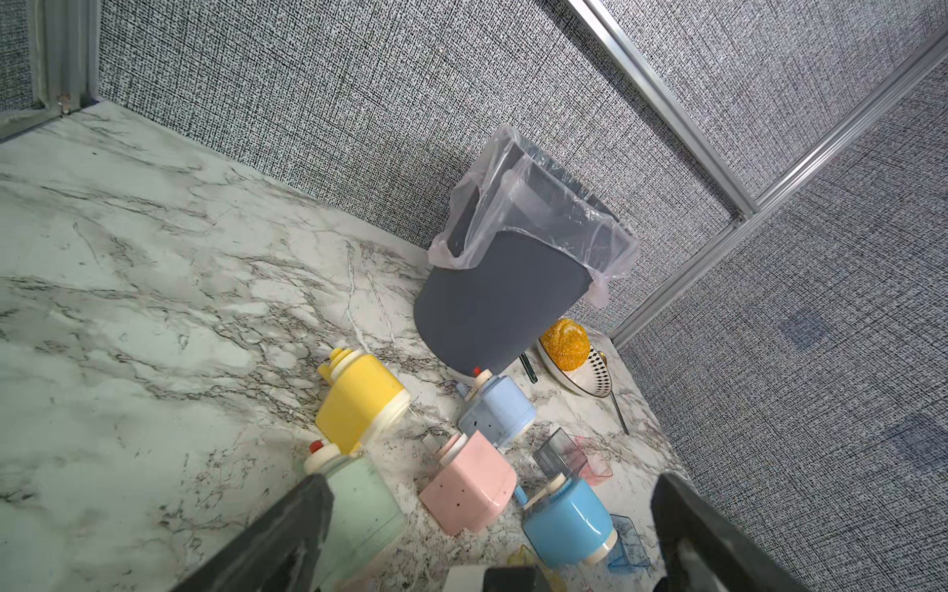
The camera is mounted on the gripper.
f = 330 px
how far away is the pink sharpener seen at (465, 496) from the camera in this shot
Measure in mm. 296mm
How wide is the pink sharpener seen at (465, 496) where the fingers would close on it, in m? 0.084m
